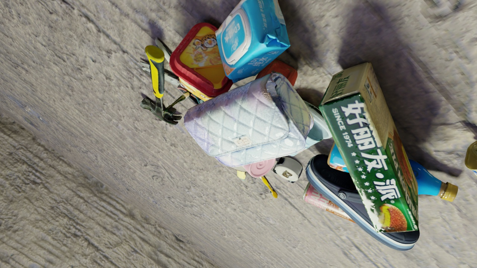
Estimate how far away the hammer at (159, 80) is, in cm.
84.0
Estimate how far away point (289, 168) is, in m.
0.835
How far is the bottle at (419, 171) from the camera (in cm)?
62.7
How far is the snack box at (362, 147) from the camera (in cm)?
51.6
